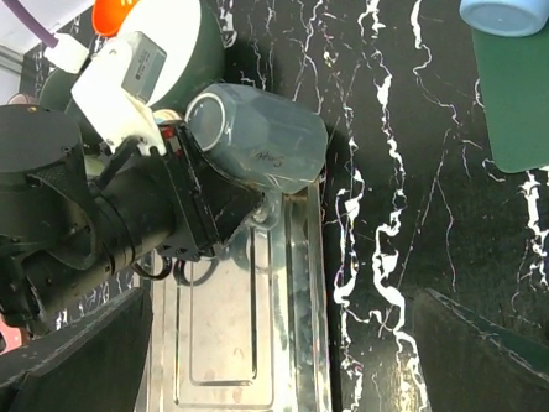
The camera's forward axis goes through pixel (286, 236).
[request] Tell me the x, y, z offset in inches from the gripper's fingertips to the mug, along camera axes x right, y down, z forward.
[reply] (-0.8, -3.7, 8.9)
